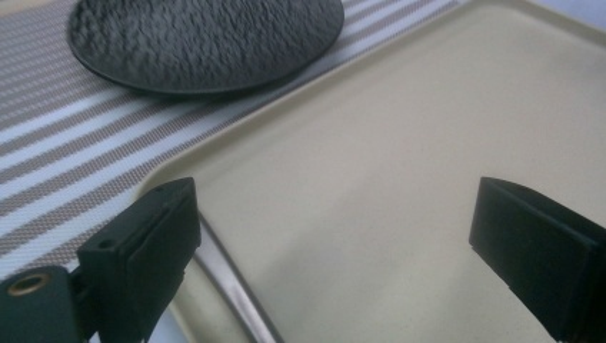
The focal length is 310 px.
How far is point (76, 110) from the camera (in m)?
0.206
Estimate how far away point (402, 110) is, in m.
0.215
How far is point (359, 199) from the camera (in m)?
0.174
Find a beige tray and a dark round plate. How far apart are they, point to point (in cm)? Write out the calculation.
Beige tray: pixel (338, 180), depth ~ 18.0 cm
Dark round plate: pixel (169, 46), depth ~ 23.6 cm
Difference across the image ~ 15.9 cm
Depth difference = 23.6 - 18.0 = 5.6 cm
Straight-line distance = sqrt(difference across the image**2 + depth difference**2) = sqrt(15.9**2 + 5.6**2) = 16.9 cm
